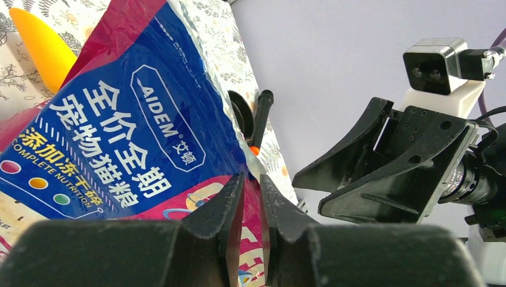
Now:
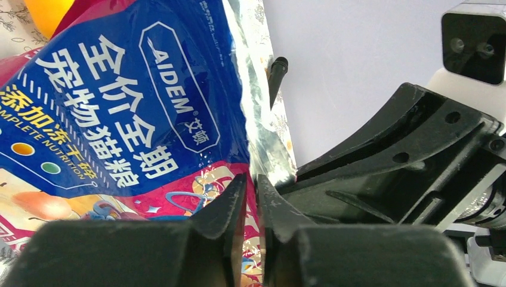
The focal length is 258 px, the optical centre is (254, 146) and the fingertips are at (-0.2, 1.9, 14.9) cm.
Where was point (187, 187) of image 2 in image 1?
[181, 204]
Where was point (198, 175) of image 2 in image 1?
[190, 192]
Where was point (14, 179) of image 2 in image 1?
[30, 213]
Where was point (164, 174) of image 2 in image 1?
[160, 193]
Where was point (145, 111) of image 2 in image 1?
[139, 138]
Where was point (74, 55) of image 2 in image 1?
[79, 98]
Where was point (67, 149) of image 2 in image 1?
[76, 180]
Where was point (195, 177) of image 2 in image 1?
[187, 195]
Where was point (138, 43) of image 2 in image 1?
[129, 83]
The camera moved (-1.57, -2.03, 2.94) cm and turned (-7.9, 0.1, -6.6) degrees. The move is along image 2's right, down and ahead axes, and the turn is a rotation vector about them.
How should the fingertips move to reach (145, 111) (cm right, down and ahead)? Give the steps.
Same point in image 1: (139, 138)
Lens distortion: small
Without the rotation = (139, 138) rotated by (7.9, -0.1, 6.6) degrees = (140, 89)
Parallax in y = 89 - 111 = -22 px
Pixels from centre = 89 - 146 = -57 px
Depth = (focal length * move down - pixels from centre * move ahead) / parallax = (258 * (-2.03) - (-57) * 2.94) / (-22) = (-523.74 - (-167.58)) / (-22) = -356.16 / (-22) = 16.2 cm
Right of the camera = (x - centre x) * depth / focal length = (145 - 254) * 16.2 / 258 = -6.8 cm
Down from the camera = (y - centre y) * depth / focal length = (111 - 146) * 16.2 / 258 = -2.2 cm
From the fingertips = (right, down, depth) - fingertips = (-6.8, -2.2, 16.2) - (-0.2, 1.9, 14.9) = (-6.6, -4.1, 1.3) cm
Would closing now pinch that exact spot? no
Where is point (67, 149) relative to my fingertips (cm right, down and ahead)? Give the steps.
Same point in image 1: (76, 180)
Lens distortion: small
Without the rotation = (76, 180) rotated by (7.9, -0.1, 6.6) degrees = (75, 124)
Parallax in y = 124 - 149 = -25 px
Pixels from centre = 124 - 146 = -22 px
Depth = (focal length * move down - pixels from centre * move ahead) / parallax = (258 * (-2.03) - (-22) * 2.94) / (-25) = (-523.74 - (-64.68)) / (-25) = -459.06 / (-25) = 18.4 cm
Right of the camera ≈ -13.5 cm
Down from the camera ≈ 0.3 cm
From the fingertips = (right, down, depth) - fingertips = (-13.5, 0.3, 18.4) - (-0.2, 1.9, 14.9) = (-13.3, -1.6, 3.5) cm
Would closing now pinch that exact spot? no
